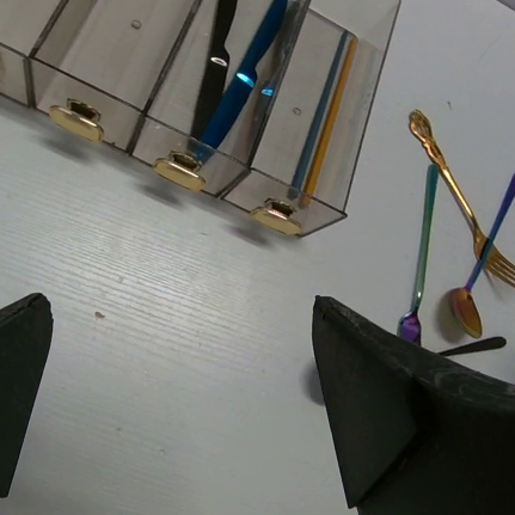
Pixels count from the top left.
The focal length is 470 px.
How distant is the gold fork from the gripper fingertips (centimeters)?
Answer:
42.3cm
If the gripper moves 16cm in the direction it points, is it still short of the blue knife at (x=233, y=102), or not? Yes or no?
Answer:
yes
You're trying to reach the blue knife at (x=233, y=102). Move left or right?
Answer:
right
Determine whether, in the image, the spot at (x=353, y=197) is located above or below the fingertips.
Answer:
above
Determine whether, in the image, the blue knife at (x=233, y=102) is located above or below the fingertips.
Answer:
above
